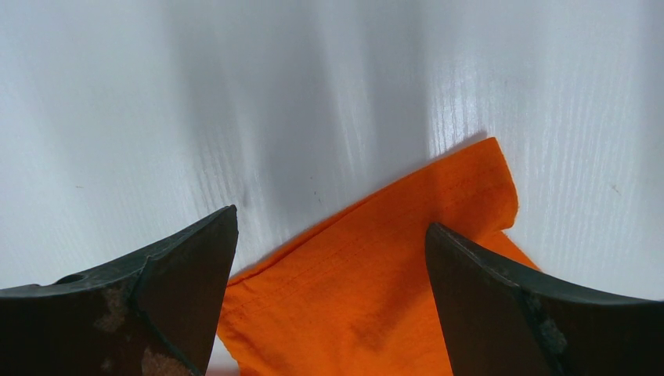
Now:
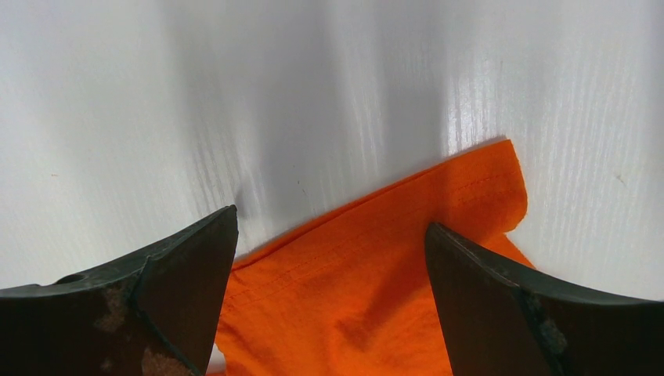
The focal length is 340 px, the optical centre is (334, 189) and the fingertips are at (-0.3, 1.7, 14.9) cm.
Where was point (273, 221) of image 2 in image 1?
[279, 227]
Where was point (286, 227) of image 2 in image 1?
[291, 234]
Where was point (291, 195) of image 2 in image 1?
[294, 199]
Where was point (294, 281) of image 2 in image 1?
[301, 286]
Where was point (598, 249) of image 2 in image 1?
[597, 254]
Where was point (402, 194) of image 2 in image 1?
[398, 195]
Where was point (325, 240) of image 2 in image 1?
[327, 244]
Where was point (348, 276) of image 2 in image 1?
[352, 278]
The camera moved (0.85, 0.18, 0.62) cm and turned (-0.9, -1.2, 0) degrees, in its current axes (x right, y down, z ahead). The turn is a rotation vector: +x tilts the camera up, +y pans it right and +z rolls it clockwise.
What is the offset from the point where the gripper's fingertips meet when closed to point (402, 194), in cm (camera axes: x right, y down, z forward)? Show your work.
Match in image 1: (398, 195)
Lens distortion: small
With the camera's turn undone = (398, 195) rotated by (0.9, 1.2, 0) degrees = (405, 190)
Parallax in y = 190 − 194 = -4 px, too small to triangulate
Depth ≈ 14.6 cm
Right of the camera = (x − centre x) × depth ÷ focal length = (402 − 334) × 14.6 ÷ 340 = 2.9 cm
Down from the camera = (y − centre y) × depth ÷ focal length = (194 − 189) × 14.6 ÷ 340 = 0.2 cm
Offset = (right, down, depth) − fingertips = (2.9, 0.2, 14.6) − (-0.3, 1.7, 14.9) = (3.2, -1.5, -0.3) cm
Would the fingertips close on that exact spot? maybe
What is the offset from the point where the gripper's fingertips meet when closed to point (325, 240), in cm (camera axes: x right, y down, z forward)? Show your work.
Match in image 1: (327, 244)
Lens distortion: small
With the camera's turn undone = (327, 244) rotated by (0.9, 1.2, 0) degrees = (334, 239)
Parallax in x = 334 − 325 = 9 px, too small to triangulate
Depth ≈ 15.7 cm
Right of the camera = (x − centre x) × depth ÷ focal length = (325 − 334) × 15.7 ÷ 340 = -0.4 cm
Down from the camera = (y − centre y) × depth ÷ focal length = (240 − 189) × 15.7 ÷ 340 = 2.4 cm
Offset = (right, down, depth) − fingertips = (-0.4, 2.4, 15.7) − (-0.3, 1.7, 14.9) = (-0.1, 0.7, 0.8) cm
Would the fingertips close on that exact spot? maybe
